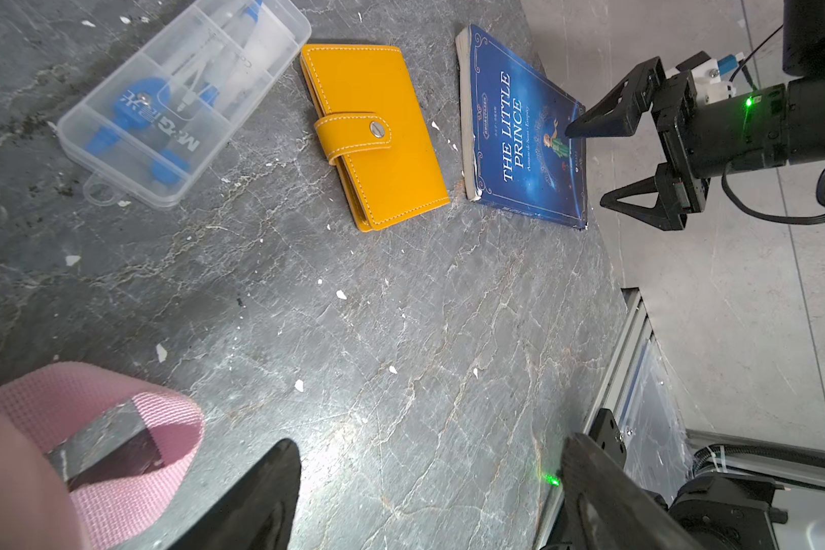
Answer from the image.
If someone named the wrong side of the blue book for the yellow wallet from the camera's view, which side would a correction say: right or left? left
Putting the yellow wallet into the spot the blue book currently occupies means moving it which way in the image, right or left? right
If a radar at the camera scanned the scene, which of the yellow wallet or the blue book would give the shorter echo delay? the yellow wallet
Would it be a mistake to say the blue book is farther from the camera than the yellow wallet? no
